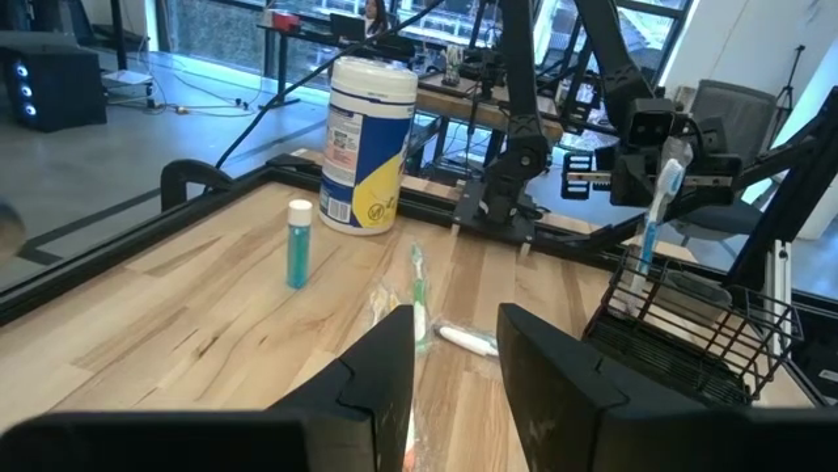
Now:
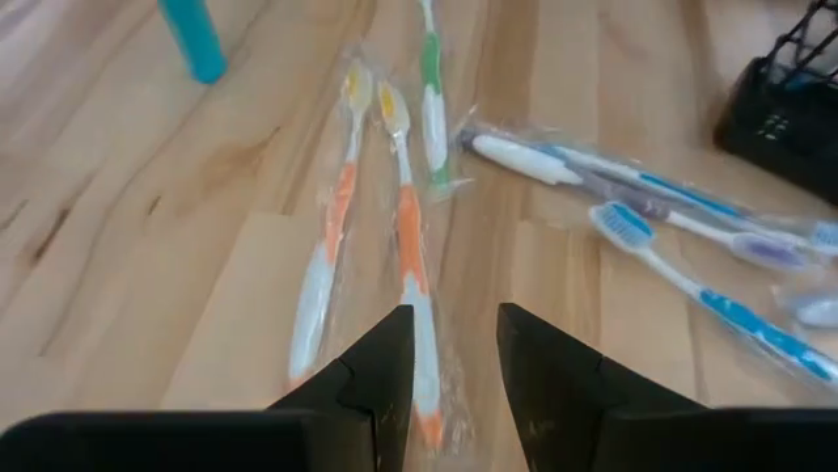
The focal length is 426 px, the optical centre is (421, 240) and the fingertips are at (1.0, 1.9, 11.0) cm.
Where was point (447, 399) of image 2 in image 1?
[418, 444]
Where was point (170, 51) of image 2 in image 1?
[280, 270]
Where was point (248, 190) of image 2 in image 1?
[314, 339]
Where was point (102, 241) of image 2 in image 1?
[234, 353]
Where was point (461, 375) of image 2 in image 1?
[426, 440]
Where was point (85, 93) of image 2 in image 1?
[232, 285]
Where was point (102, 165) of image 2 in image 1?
[237, 319]
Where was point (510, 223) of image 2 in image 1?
[458, 371]
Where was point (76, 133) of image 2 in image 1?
[225, 302]
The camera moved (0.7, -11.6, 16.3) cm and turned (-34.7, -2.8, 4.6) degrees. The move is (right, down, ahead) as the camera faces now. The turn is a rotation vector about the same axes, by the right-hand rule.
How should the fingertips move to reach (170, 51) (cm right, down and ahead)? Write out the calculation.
Same point in image 1: (280, 270)
Lens distortion: small
Corrected for the turn = (280, 270) rotated by (34.7, 2.8, -4.6) degrees = (276, 3)
Parallax in x = 276 - 170 = 106 px
Pixels from centre = 276 - 421 = -145 px
Depth = (focal length * move right - pixels from centre * move ahead) / parallax = (426 * 0.7 - (-145) * 16.3) / 106 = (298.2 - (-2363.5)) / 106 = 2661.7 / 106 = 25.1 cm
Right of the camera ~ -15.0 cm
Down from the camera ~ -11.2 cm
From the fingertips = (right, down, depth) - fingertips = (-15.0, -11.2, 25.1) - (1.0, 1.9, 11.0) = (-16.0, -13.1, 14.1) cm
Between the fingers? no
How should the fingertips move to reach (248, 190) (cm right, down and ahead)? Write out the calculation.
Same point in image 1: (314, 339)
Lens distortion: small
Corrected for the turn = (314, 339) rotated by (34.7, 2.8, -4.6) degrees = (330, 80)
Parallax in y = 80 - 190 = -110 px
Pixels from centre = 80 - 240 = -160 px
Depth = (focal length * move down - pixels from centre * move ahead) / parallax = (426 * (-11.6) - (-160) * 16.3) / (-110) = (-4941.6 - (-2608)) / (-110) = -2333.6 / (-110) = 21.2 cm
Right of the camera = (x - centre x) * depth / focal length = (248 - 421) * 21.2 / 426 = -8.6 cm
Down from the camera = (y - centre y) * depth / focal length = (190 - 240) * 21.2 / 426 = -2.5 cm
From the fingertips = (right, down, depth) - fingertips = (-8.6, -2.5, 21.2) - (1.0, 1.9, 11.0) = (-9.6, -4.4, 10.2) cm
Between the fingers? no
